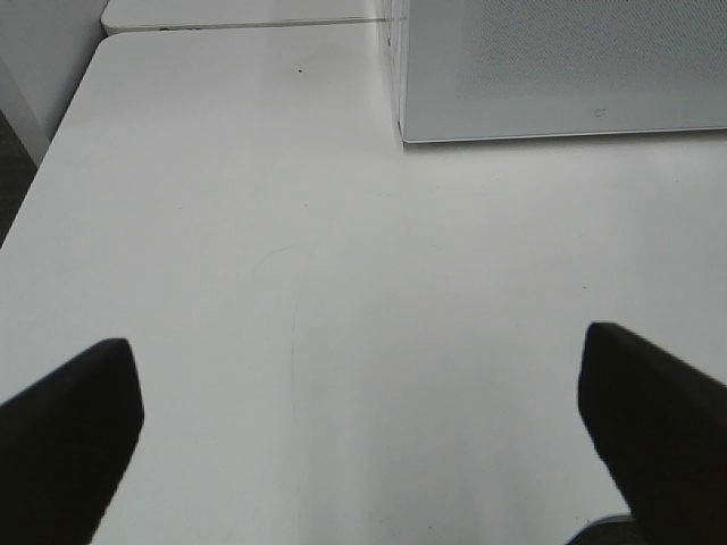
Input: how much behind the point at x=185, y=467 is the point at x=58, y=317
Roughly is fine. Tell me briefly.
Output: My estimate is 7 cm.
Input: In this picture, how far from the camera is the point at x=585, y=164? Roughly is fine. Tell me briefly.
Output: That's 53 cm.
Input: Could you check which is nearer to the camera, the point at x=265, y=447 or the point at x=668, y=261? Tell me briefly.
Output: It looks like the point at x=265, y=447 is nearer.
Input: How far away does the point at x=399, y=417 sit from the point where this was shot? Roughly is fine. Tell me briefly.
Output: Roughly 38 cm from the viewpoint.
